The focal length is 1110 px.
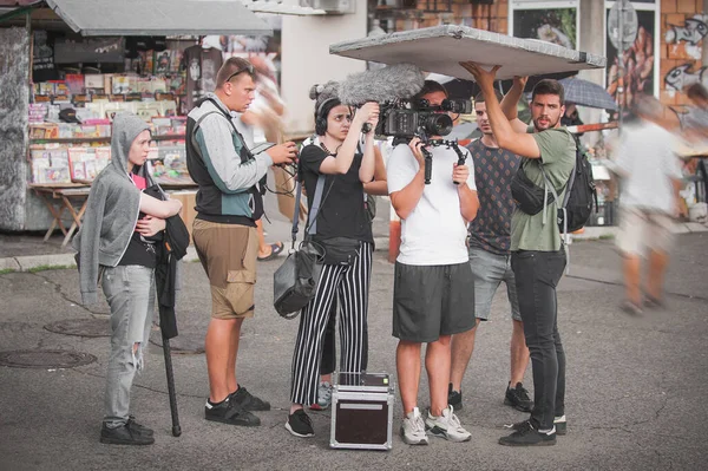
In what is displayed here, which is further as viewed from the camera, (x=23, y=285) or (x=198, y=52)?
(x=198, y=52)

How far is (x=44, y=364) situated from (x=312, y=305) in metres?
2.36

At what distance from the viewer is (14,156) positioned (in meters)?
12.5

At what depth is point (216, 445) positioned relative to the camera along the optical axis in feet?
19.9

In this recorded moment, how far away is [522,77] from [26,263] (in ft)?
21.5

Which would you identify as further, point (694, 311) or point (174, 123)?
point (174, 123)

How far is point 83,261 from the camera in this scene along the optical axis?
593cm

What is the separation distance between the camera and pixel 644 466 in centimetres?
586

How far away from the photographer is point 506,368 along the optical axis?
25.8 ft

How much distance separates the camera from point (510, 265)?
6.88 m

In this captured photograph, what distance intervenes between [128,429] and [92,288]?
31.8 inches

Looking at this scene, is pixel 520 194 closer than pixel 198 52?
Yes

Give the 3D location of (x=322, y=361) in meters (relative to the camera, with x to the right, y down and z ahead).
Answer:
(-0.19, 0.78, 6.89)

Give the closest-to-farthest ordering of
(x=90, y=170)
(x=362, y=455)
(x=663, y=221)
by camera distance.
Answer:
(x=362, y=455) → (x=663, y=221) → (x=90, y=170)

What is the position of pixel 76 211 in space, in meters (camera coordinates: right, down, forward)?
(-3.13, -0.27, 12.52)

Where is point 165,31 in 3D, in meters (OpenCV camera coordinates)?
(-2.05, -2.22, 12.12)

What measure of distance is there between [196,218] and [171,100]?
719 centimetres

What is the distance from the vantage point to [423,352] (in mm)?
8211

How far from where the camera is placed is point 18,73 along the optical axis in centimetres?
1242

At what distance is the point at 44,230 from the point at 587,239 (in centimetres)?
681

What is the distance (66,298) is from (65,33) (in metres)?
4.22

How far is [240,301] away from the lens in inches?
251

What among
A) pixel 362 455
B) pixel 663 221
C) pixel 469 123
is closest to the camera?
pixel 362 455
